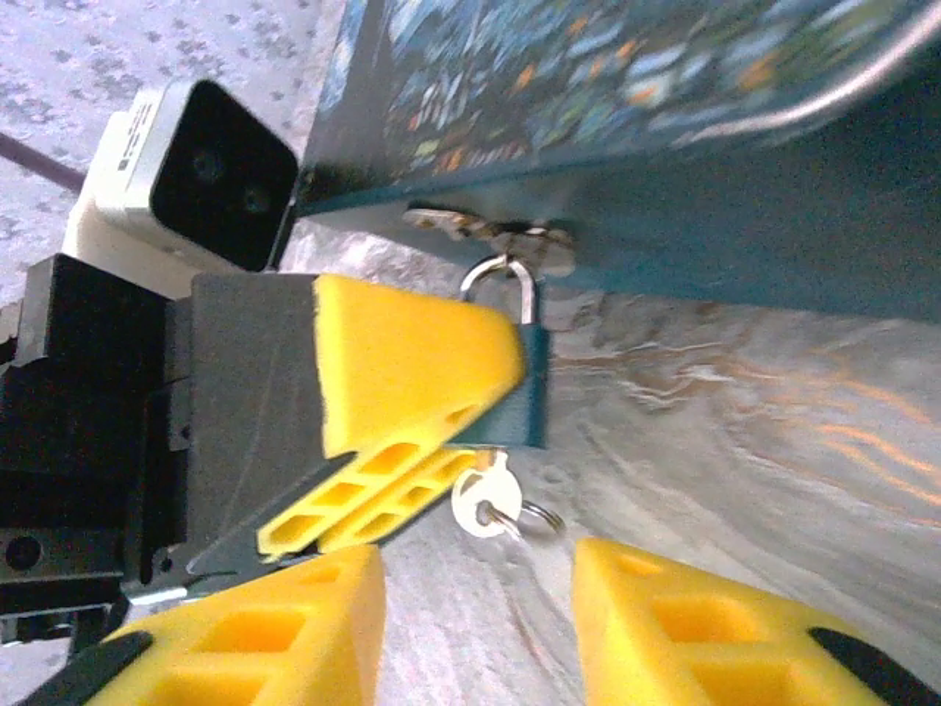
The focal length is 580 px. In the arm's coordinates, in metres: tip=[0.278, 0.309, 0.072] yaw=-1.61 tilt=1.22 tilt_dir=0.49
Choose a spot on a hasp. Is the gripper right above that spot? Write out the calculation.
Hasp: pixel (493, 228)
Spot straight below the gripper: (692, 588)
Error right in the image ≈ 0.012 m (as if seen from straight overhead; perspective puts the point's pixel left of the landing spot)
Error up in the image ≈ 0.063 m
Image right, in the arm's axes = (cos(yaw), sin(yaw)) = (cos(-1.61), sin(-1.61)) = (-0.039, -0.999)
Image up, in the arm's axes = (-sin(yaw), cos(yaw)) = (0.999, -0.039)
Move = error right × image right + error up × image up = 0.012 × (-0.039, -0.999) + 0.063 × (0.999, -0.039) = (0.062, -0.014) m
Goal = tip + move = (0.278, 0.309) + (0.062, -0.014) = (0.340, 0.295) m
Distance to move = √(0.062² + (-0.014)²) = 0.064 m
Lined up (within 0.02 m)? 0.064 ≥ 0.02, so no
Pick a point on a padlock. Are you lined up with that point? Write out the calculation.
Padlock: pixel (530, 386)
Spot straight below the gripper: (692, 588)
Error right in the image ≈ 0.005 m (as if seen from straight overhead; perspective puts the point's pixel left of the landing spot)
Error up in the image ≈ 0.034 m
Image right, in the arm's axes = (cos(yaw), sin(yaw)) = (cos(-1.61), sin(-1.61)) = (-0.039, -0.999)
Image up, in the arm's axes = (-sin(yaw), cos(yaw)) = (0.999, -0.039)
Move = error right × image right + error up × image up = 0.005 × (-0.039, -0.999) + 0.034 × (0.999, -0.039) = (0.034, -0.006) m
Goal = tip + move = (0.278, 0.309) + (0.034, -0.006) = (0.312, 0.303) m
Distance to move = √(0.034² + (-0.006)²) = 0.035 m
Lined up (within 0.02 m)? 0.035 ≥ 0.02, so no
